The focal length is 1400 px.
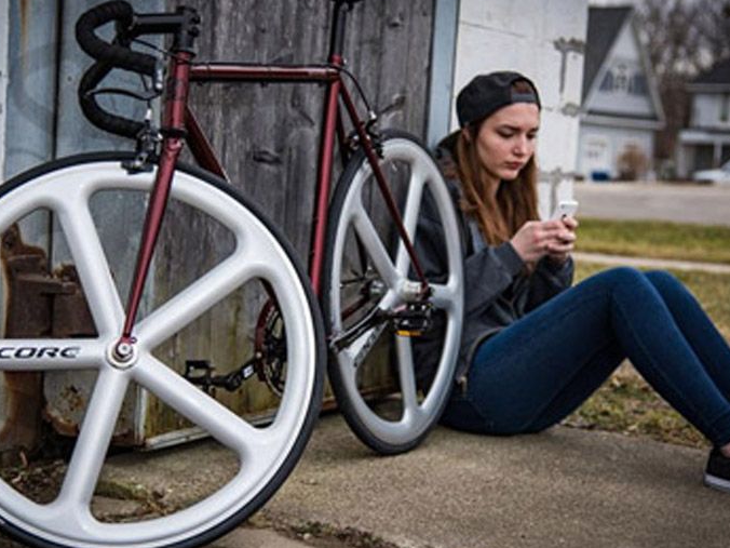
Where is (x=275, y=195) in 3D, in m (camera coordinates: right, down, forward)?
(-0.24, -0.21, 3.70)

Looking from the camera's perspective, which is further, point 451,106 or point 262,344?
point 451,106

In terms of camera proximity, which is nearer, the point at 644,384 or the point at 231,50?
the point at 231,50

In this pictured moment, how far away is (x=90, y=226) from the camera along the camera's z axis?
2.62 meters

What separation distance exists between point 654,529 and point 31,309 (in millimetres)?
1482

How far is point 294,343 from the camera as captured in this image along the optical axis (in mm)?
2672

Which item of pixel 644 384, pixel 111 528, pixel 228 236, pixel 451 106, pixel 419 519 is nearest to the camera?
pixel 111 528

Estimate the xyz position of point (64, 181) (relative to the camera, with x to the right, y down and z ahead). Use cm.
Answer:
(-56, -17, 258)

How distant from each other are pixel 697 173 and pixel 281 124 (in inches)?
2573

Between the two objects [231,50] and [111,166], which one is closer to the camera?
[111,166]

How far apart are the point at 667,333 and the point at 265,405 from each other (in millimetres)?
1104

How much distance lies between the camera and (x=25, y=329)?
3177mm

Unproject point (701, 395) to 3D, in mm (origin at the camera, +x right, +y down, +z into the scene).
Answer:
(807, 290, 3371)

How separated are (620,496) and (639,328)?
16.1 inches

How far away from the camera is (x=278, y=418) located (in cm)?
264

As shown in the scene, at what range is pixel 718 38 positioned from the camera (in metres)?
69.2

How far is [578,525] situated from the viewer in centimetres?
306

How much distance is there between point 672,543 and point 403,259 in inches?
43.4

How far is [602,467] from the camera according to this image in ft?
12.0

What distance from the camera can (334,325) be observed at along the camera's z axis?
10.7 feet

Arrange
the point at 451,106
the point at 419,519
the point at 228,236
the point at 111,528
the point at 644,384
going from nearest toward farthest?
1. the point at 111,528
2. the point at 419,519
3. the point at 228,236
4. the point at 451,106
5. the point at 644,384

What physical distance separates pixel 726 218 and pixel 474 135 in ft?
65.7

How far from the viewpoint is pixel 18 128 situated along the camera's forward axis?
3.12 metres
